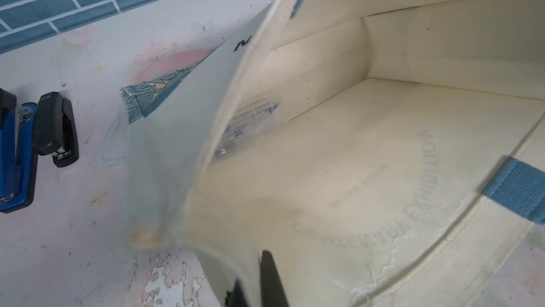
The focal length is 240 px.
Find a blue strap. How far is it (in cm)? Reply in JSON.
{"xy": [529, 191], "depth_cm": 16.1}
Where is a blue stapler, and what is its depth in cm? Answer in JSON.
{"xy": [9, 159], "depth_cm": 30.7}
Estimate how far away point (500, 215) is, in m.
0.16
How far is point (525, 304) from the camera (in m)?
0.27
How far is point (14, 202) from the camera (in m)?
0.30
